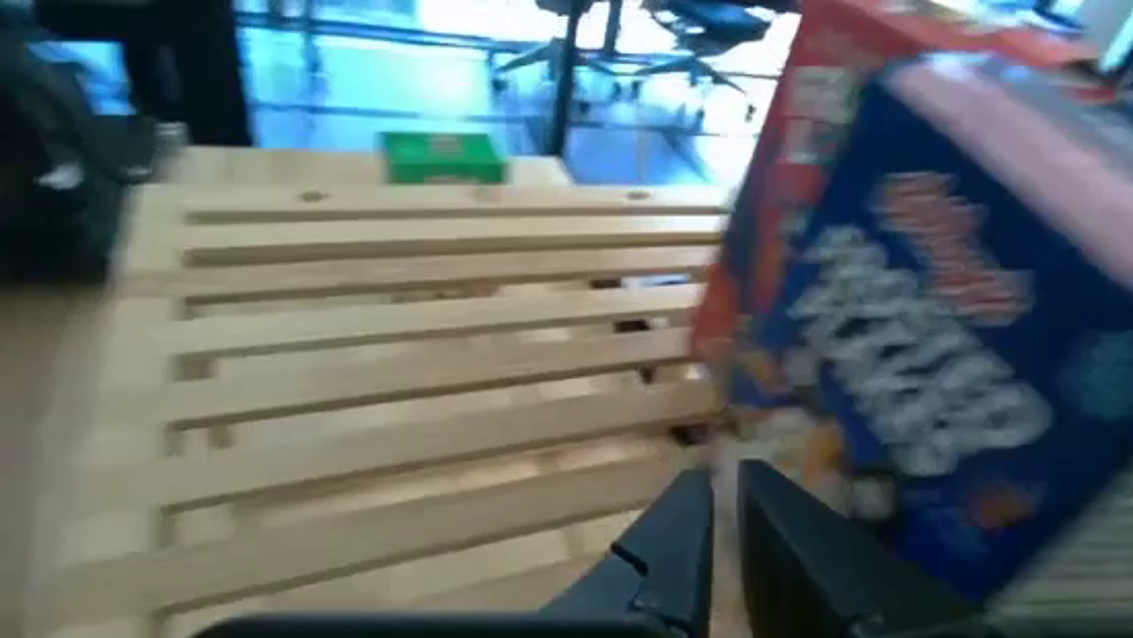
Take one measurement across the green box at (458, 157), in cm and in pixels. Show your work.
Real size: about 7.1 cm
Endpoints: (385, 157), (502, 157)
Size in the image = 502 - 385 = 117 px
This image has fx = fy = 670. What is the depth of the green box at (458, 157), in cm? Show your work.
Distance = focal length * real size / size in the image = 670 * 7.1 / 117 = 40.7 cm
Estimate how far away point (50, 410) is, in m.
0.354
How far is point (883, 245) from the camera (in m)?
0.133
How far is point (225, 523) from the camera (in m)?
0.158
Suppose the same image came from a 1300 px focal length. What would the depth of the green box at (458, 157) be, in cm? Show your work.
Distance = focal length * real size / size in the image = 1300 * 7.1 / 117 = 78.9 cm
